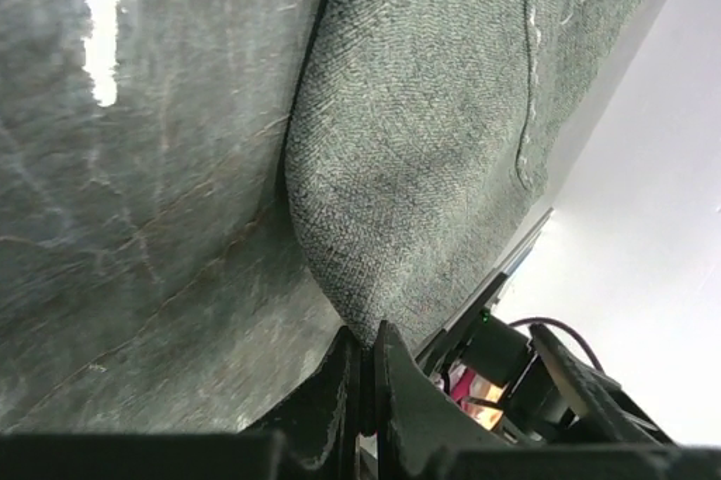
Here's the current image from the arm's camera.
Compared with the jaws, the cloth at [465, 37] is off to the right.
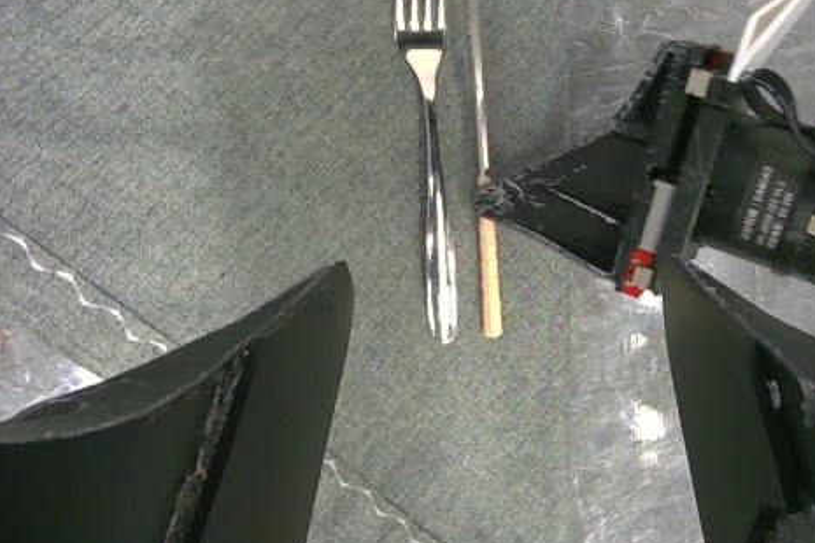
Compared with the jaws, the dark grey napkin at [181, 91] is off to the left.
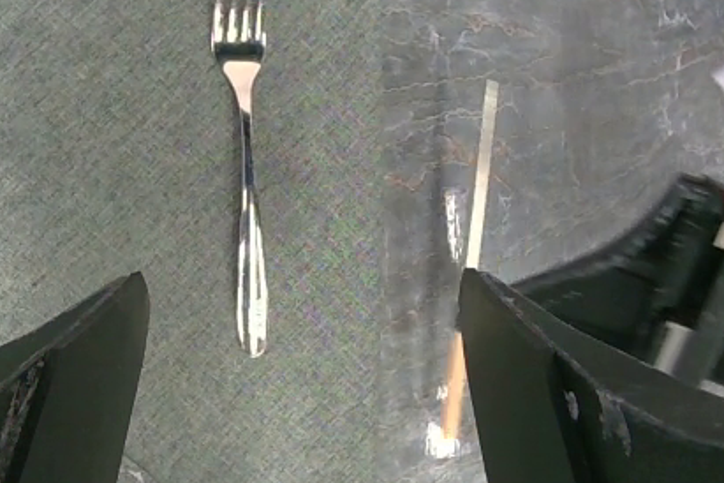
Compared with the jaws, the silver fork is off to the left.
